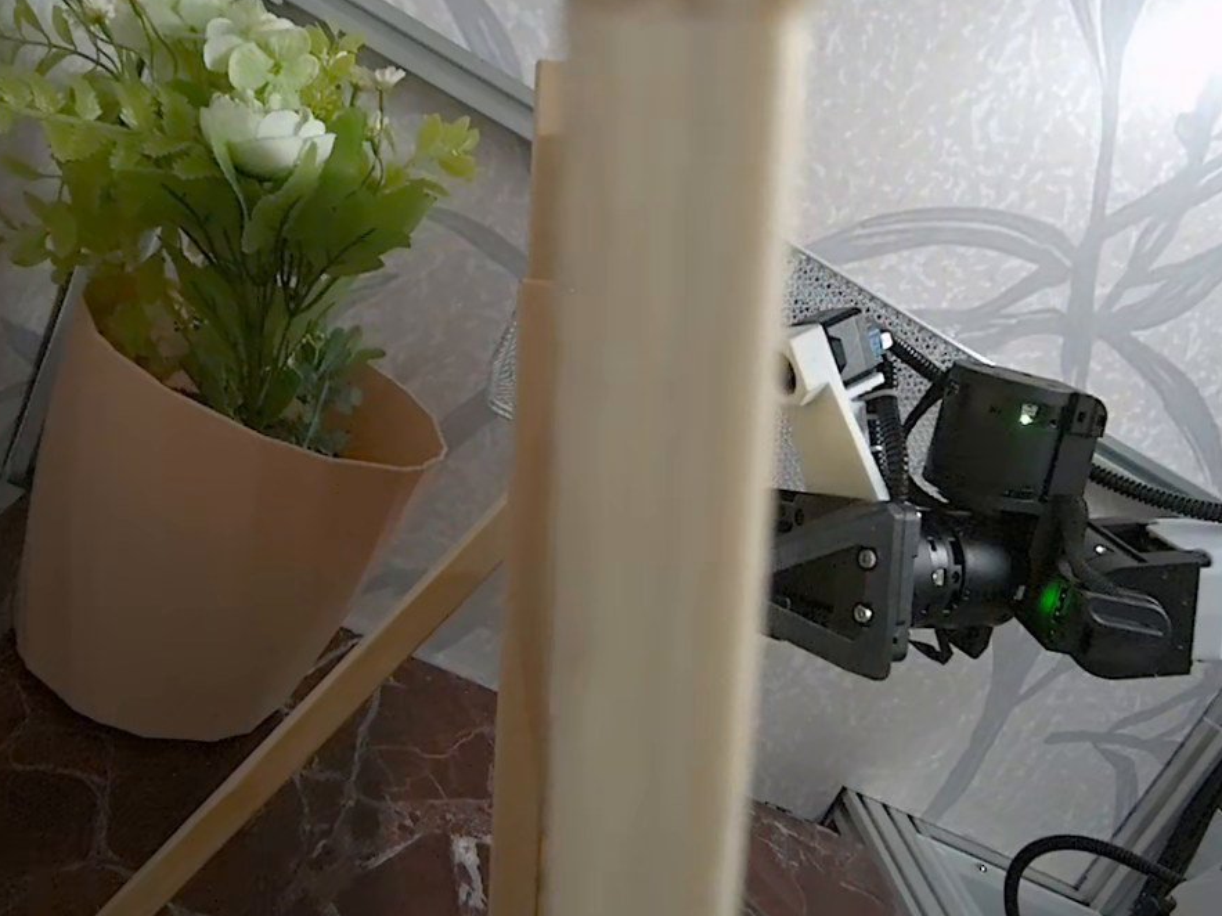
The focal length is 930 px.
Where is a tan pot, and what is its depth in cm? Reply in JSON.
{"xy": [204, 540], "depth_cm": 43.6}
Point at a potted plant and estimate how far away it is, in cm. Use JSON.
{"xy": [240, 453], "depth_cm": 41.9}
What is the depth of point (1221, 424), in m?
0.80
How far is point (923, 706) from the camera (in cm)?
85.6
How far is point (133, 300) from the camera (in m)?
0.45
